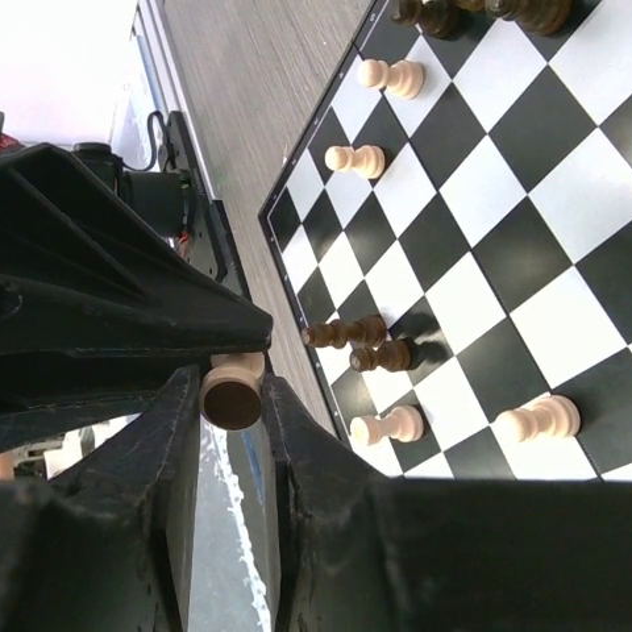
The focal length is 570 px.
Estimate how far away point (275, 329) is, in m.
0.422
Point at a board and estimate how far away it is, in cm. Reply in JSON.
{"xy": [562, 244], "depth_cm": 19.4}
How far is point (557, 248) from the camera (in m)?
0.197
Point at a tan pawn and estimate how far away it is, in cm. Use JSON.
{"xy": [552, 418], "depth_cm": 19.1}
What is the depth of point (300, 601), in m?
0.083
